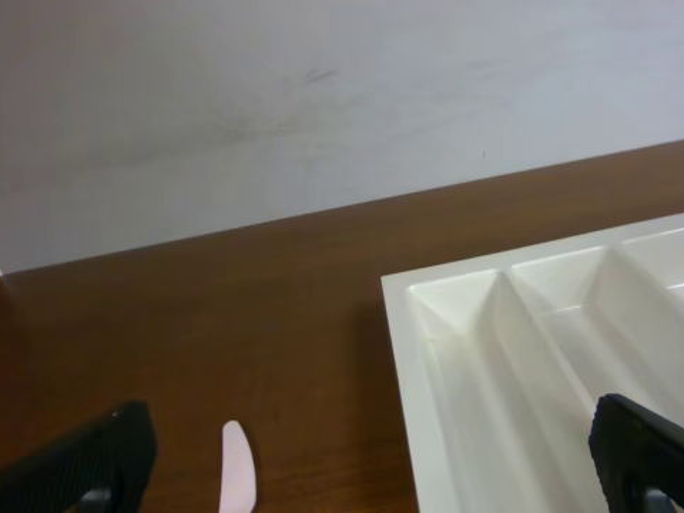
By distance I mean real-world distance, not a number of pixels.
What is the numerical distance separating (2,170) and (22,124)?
0.07 m

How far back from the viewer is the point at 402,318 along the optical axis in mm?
314

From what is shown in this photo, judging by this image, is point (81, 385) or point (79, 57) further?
point (79, 57)

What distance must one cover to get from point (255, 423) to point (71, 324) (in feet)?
0.99

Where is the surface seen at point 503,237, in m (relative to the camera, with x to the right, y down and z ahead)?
(0.167, -0.020, 0.464)

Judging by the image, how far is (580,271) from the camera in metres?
0.34

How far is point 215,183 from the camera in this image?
2.008 feet

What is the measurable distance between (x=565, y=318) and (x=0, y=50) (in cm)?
65.8

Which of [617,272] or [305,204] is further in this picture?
[305,204]

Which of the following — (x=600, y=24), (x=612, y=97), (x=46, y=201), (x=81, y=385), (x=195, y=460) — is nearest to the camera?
(x=195, y=460)

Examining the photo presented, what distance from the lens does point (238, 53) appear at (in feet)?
1.77

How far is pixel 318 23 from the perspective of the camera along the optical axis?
52.0 cm

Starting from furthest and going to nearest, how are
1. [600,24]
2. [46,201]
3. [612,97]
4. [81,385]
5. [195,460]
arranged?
[46,201] → [612,97] → [600,24] → [81,385] → [195,460]

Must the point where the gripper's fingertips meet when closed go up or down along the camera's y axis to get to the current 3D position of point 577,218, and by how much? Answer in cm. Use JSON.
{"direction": "up", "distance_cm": 7.3}

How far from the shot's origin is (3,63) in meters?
0.56

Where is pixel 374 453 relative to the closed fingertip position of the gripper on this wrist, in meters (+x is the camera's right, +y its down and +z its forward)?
(0.014, 0.088, 0.189)

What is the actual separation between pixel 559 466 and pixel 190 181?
52.8 cm

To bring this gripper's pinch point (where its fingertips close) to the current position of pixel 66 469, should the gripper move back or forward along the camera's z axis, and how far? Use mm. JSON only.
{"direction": "back", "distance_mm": 22}

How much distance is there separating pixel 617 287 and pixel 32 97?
654 millimetres

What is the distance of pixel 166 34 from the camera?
0.53 m

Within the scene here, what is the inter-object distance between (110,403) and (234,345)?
0.11 m

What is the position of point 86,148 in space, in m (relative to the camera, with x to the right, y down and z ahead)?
(-0.317, -0.134, 0.598)

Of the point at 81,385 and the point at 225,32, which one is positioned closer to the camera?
the point at 81,385

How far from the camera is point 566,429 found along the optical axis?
0.25 metres

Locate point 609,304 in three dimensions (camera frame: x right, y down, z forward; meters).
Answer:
(0.197, 0.035, 0.326)

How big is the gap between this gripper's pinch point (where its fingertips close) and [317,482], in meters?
0.21

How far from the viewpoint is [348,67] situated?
0.54m
